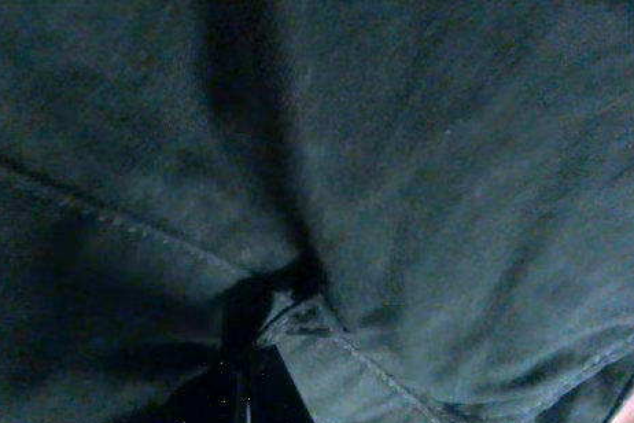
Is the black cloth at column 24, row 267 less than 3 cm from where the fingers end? No.
